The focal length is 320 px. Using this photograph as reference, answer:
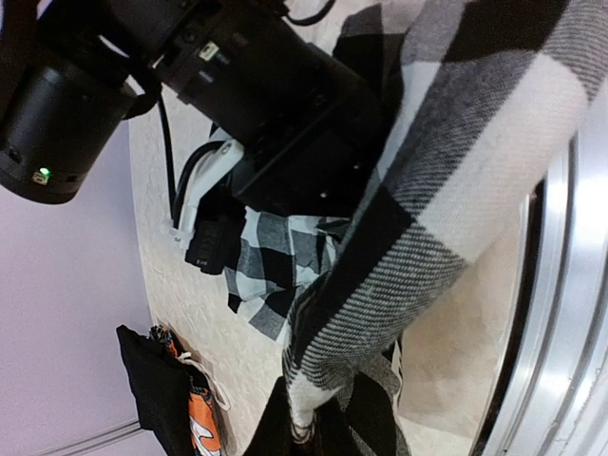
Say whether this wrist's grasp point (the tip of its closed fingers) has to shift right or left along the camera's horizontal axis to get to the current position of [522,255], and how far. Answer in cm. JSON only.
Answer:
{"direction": "right", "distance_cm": 13.0}

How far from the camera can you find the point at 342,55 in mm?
197

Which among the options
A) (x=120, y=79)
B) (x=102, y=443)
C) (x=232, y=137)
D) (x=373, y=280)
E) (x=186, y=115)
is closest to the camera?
(x=373, y=280)

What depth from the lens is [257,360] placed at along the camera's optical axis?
1.254ft

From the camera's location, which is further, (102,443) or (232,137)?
(102,443)

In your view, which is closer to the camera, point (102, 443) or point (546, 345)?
point (546, 345)

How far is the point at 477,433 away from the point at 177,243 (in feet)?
1.560

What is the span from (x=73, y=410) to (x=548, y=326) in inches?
36.31

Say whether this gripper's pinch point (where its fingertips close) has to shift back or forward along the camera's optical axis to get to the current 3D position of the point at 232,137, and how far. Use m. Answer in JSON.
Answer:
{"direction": "forward", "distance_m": 0.048}

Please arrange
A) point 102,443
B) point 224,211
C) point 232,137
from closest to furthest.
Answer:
1. point 232,137
2. point 224,211
3. point 102,443

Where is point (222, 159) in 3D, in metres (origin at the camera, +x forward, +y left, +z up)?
(0.139, 0.035, 0.028)

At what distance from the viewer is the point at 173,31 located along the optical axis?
0.098m

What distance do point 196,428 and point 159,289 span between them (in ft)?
0.939

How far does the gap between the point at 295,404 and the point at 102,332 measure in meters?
0.767

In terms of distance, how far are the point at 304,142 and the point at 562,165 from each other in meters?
0.144

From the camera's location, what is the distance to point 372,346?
0.206 feet

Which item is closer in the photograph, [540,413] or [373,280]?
[373,280]

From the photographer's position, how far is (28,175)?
9.7 centimetres

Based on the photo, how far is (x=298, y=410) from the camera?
6.5 centimetres

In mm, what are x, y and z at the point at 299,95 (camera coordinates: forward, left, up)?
(125, 1, 52)

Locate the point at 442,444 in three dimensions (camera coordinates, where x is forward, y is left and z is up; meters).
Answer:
(0.211, -0.118, -0.185)

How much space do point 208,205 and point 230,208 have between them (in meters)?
0.012

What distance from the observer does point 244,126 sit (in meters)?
0.131

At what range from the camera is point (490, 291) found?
177mm

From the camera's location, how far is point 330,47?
9.16 inches

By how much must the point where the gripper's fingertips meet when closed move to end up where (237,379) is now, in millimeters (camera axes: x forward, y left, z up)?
(341, 96, -178)

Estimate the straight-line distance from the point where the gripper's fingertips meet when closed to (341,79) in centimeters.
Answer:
11.1
